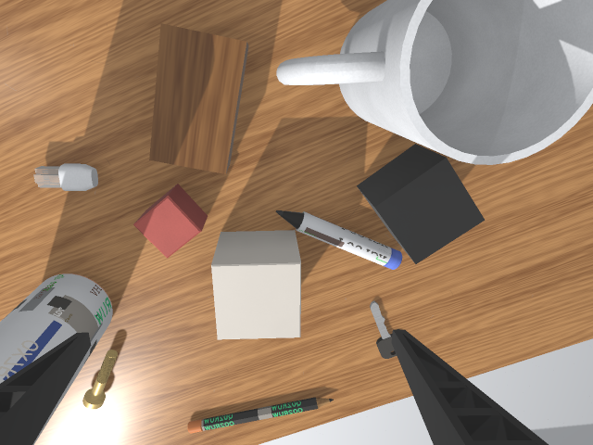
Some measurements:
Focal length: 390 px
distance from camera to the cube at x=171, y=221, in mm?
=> approx. 217 millimetres
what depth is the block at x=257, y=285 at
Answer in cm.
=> approx. 21.2 centimetres
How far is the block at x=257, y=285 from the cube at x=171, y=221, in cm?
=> approx. 6.1 centimetres
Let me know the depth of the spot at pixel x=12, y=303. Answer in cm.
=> approx. 25.8 centimetres
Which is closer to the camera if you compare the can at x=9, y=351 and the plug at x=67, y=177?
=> the can
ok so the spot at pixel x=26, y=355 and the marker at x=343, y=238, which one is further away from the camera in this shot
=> the marker at x=343, y=238
